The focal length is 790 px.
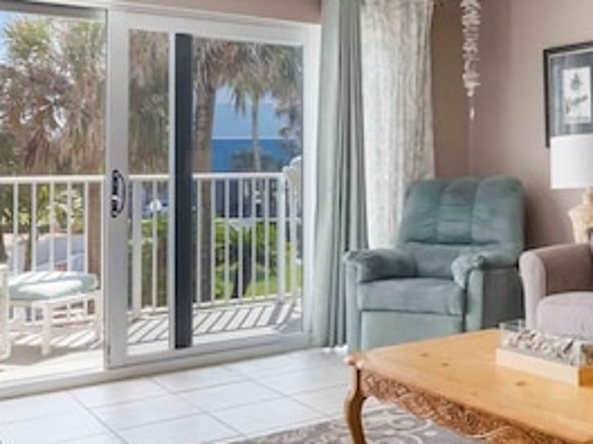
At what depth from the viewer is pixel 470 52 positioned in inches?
202

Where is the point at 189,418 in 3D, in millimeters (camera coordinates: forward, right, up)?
(3608, -454, -863)

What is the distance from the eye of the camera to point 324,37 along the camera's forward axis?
15.6ft

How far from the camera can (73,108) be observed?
492cm

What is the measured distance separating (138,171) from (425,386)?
256 centimetres

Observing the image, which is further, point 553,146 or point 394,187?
point 394,187

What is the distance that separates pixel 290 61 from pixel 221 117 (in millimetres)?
575

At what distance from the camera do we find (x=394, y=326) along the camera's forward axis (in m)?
4.23

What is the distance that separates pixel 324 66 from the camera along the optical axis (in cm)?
472

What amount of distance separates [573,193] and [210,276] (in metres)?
2.25

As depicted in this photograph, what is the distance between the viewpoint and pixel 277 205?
508cm

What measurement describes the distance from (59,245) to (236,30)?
1.73 m

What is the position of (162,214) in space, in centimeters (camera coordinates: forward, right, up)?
(457, -73, 5)

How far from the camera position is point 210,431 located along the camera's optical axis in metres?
3.40

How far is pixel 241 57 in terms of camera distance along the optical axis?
4682mm

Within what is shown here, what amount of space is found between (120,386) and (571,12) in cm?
328

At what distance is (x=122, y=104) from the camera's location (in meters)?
4.30

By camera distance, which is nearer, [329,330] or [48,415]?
[48,415]

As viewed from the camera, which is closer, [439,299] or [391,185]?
[439,299]

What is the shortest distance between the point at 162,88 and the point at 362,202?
132cm

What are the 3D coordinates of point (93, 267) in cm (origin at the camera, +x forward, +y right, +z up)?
(521, -125, -28)
